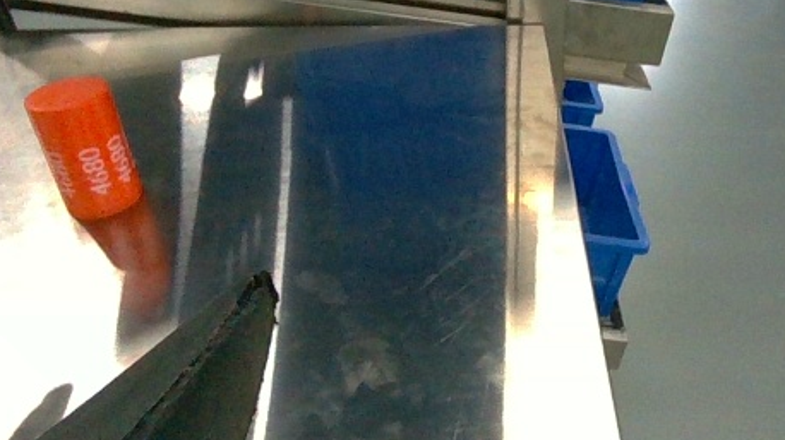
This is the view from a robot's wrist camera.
Input: distance left right from fingers to the capacitor? Use a full sentence.
Output: Relative to the jaws, the side-to-side position of the capacitor is 261 millimetres left.
Input: I want to know how far the capacitor is from the camera. Use a full sentence.
Output: Looking through the camera, the capacitor is about 422 millimetres away.
